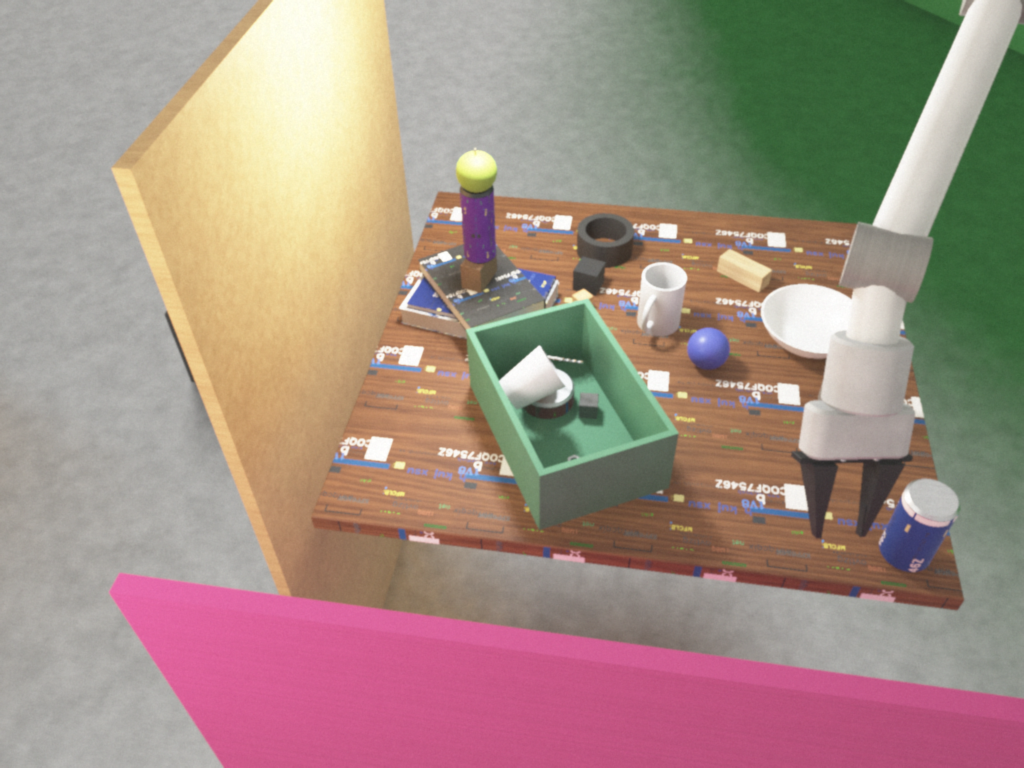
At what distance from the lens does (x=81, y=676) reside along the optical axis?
188.5cm

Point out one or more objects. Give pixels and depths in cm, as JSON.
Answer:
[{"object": "box", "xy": [477, 274], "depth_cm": 143.7}]

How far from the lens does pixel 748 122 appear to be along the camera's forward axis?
3455 mm

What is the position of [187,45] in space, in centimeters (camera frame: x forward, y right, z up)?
(402.1, -148.7, 155.1)

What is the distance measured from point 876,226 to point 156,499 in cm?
193.1

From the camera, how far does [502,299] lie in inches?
57.16

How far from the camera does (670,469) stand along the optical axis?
1226 mm

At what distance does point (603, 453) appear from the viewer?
3.774ft

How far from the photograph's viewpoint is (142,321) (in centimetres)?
268.8

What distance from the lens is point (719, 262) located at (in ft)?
5.199

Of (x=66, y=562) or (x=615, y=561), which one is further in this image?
(x=66, y=562)

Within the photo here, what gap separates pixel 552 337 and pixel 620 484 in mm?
292

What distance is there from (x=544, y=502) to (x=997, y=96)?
131.84 inches

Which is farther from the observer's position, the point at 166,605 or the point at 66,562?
the point at 66,562

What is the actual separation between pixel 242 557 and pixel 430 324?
3.058 feet

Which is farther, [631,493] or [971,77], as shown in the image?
[631,493]

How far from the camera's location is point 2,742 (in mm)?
1788

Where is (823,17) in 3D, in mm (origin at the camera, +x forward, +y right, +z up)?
(4113, 1460, 1718)
